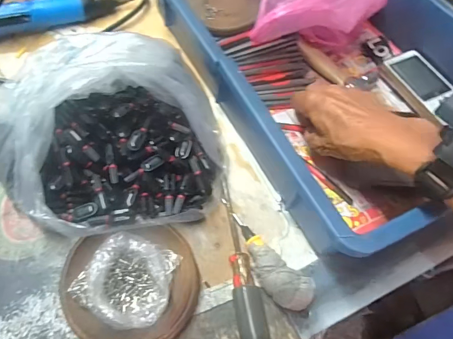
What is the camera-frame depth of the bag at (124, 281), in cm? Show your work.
Opposite edges: (152, 242), (102, 321)
True size parallel to the image plane ≈ 7.8 cm
Size in pixels = √((152 − 102)² + (321 − 242)²) = 93 px
Focal length ≈ 360 px
Distance = focal length × true size / size in pixels = 360 × 7.8 / 93 = 30.2 cm
